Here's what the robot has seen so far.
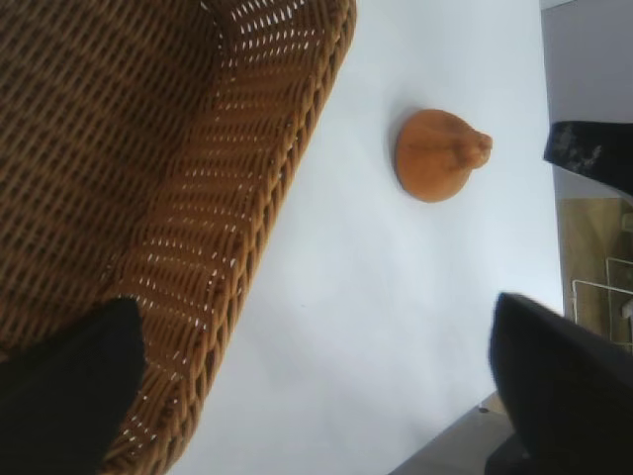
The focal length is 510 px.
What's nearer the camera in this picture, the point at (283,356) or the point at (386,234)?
the point at (283,356)
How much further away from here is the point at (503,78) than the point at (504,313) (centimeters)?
48.3 centimetres
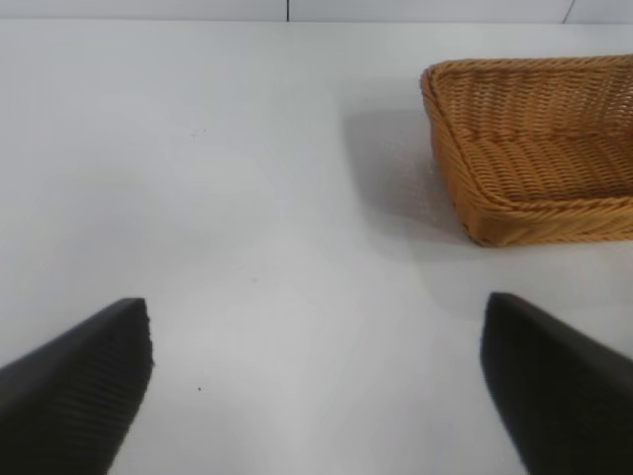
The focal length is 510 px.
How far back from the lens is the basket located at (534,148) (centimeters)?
53.1 centimetres
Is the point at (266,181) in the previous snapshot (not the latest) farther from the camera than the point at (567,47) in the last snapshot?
no
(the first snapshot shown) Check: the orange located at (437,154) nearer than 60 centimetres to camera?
yes
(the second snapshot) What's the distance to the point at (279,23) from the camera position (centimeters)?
67.1 centimetres
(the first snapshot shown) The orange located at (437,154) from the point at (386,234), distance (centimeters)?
8.3 centimetres
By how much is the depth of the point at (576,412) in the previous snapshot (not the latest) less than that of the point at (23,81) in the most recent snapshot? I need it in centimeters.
47.3 centimetres
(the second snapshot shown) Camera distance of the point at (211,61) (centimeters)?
60.9 centimetres
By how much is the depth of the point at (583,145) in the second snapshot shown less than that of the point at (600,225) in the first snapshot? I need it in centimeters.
261.9 centimetres
